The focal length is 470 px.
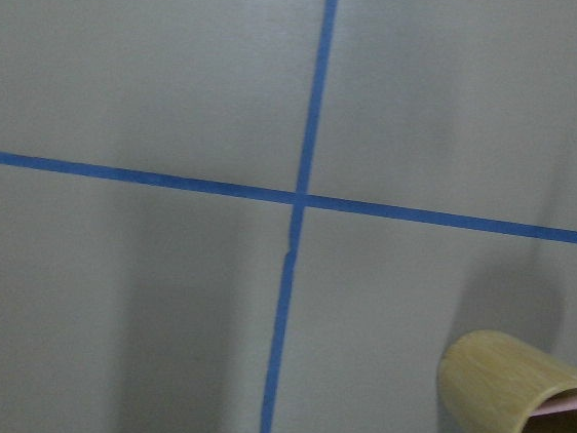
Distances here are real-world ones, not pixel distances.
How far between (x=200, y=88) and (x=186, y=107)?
0.02 m

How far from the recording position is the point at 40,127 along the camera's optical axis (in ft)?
1.28

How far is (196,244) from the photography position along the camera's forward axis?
38.5cm

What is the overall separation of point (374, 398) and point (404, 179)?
0.18 m

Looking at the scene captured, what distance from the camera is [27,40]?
39.6cm

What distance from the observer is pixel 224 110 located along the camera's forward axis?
1.282 ft

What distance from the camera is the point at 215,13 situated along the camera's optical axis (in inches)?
15.58

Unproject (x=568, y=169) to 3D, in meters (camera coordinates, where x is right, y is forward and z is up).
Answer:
(0.232, 0.385, 0.039)

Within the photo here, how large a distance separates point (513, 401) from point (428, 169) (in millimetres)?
182

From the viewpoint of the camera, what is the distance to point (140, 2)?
1.301 feet

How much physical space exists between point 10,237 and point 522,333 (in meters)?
0.42

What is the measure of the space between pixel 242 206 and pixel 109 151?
0.386 ft

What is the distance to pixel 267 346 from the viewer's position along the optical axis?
0.38 m

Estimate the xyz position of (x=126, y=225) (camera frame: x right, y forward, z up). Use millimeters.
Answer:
(-130, 386, -7)

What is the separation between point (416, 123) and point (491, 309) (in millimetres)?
163

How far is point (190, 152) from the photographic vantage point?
38.9cm

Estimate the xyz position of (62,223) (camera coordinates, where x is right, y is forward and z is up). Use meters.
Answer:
(-0.181, 0.387, -0.005)

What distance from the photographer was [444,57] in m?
0.39
